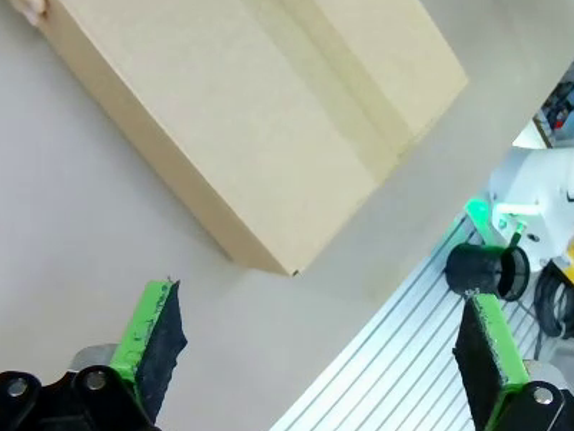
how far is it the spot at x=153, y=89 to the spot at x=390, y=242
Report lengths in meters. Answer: roughly 0.312 m
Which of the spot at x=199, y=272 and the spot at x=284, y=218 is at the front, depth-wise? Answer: the spot at x=284, y=218
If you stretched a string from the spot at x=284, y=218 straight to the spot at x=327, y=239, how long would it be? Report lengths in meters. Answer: roughly 0.039 m
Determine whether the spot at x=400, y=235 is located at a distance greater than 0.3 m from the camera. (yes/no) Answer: yes
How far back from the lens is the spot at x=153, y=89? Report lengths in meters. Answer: roughly 0.307 m
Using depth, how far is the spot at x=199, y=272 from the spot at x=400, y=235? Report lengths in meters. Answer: roughly 0.218 m
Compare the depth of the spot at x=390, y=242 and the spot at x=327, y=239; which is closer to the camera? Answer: the spot at x=327, y=239
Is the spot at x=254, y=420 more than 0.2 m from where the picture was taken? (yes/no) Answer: yes
